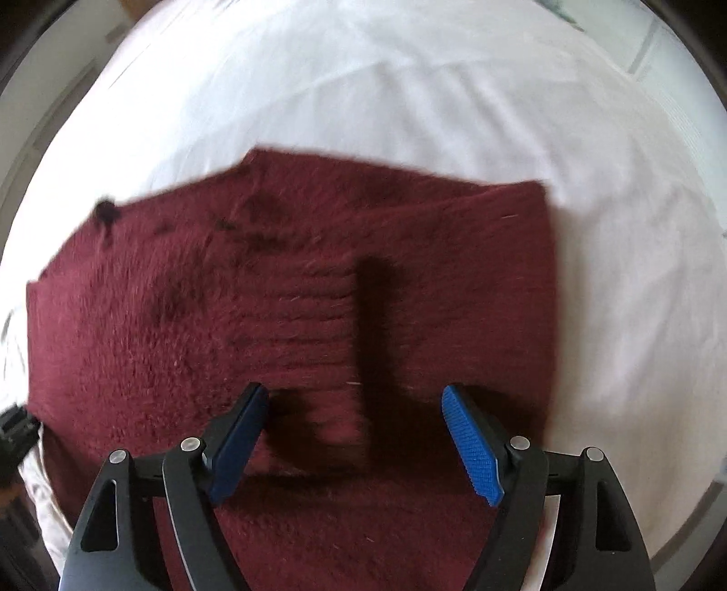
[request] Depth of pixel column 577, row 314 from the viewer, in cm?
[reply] 12.7 centimeters
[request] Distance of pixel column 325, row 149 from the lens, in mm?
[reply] 160 millimeters
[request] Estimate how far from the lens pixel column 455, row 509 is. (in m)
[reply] 0.110 meters
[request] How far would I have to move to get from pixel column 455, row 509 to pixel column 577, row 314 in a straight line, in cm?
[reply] 12.8 centimeters
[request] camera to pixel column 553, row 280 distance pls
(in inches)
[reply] 4.4 inches
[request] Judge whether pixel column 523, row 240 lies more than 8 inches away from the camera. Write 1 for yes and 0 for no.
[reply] 0
